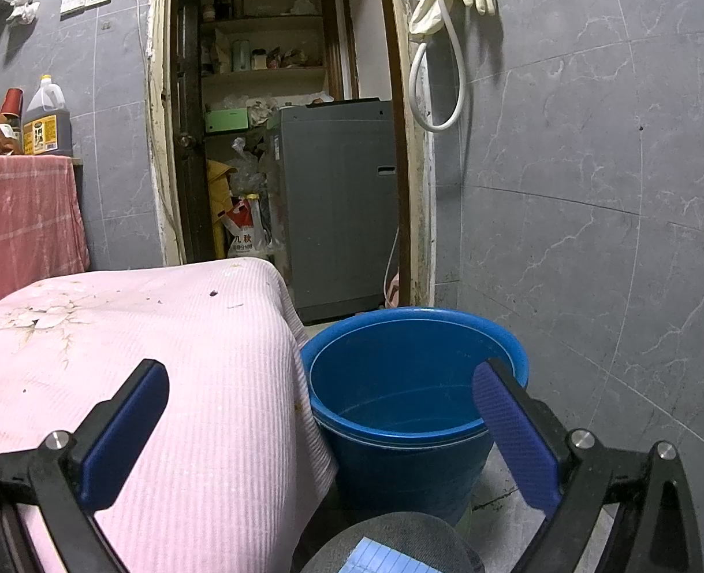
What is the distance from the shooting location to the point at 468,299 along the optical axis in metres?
1.03

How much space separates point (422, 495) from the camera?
329 mm

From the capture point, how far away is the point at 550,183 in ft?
2.08

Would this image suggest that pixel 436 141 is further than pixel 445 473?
Yes

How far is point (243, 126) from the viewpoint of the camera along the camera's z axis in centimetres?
174.4

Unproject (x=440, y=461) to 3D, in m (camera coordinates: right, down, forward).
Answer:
(0.085, 0.162, 0.295)

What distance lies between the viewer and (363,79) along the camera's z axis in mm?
1690

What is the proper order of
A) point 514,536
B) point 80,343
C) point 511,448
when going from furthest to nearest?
point 514,536
point 80,343
point 511,448

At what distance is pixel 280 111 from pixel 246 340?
107.3 centimetres

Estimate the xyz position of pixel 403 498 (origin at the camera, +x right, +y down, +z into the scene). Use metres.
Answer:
(0.060, 0.229, 0.332)

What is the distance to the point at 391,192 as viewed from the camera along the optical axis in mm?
1334

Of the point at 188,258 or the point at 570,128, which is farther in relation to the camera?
the point at 188,258

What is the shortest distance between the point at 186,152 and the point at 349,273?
93.8 centimetres

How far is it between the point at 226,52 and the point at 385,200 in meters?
1.43

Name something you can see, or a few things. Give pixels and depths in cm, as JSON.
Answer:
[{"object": "blue bucket", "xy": [410, 450], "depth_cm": 27.6}]

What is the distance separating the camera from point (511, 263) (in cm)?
81.4

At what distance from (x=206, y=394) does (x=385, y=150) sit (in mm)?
1237

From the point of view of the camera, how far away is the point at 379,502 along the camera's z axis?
0.35 m
